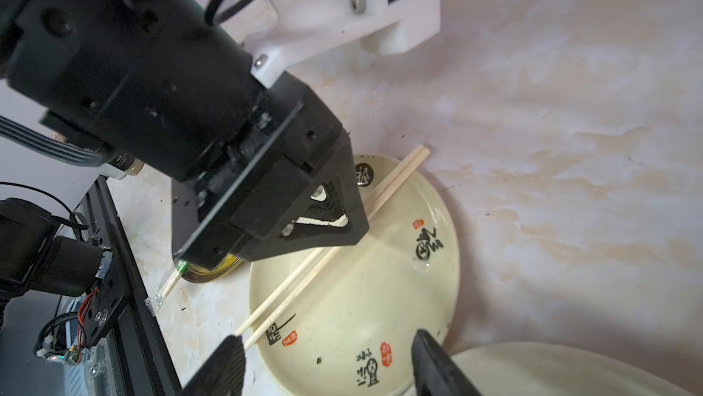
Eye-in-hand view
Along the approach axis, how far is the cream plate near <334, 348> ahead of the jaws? 5.4 cm
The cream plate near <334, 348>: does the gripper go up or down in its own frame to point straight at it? down
